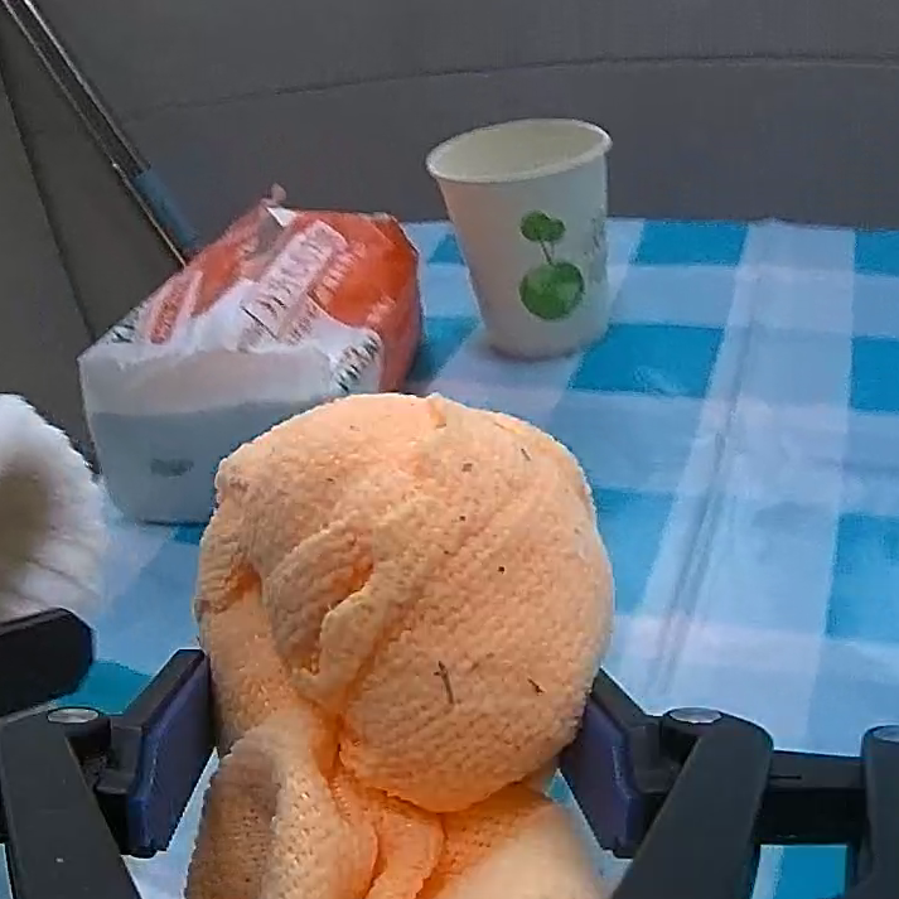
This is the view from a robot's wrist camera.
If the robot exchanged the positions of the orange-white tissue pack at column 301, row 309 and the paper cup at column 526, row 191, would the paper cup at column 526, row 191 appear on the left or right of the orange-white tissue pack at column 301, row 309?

left

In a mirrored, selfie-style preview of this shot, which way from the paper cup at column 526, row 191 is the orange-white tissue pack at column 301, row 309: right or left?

right

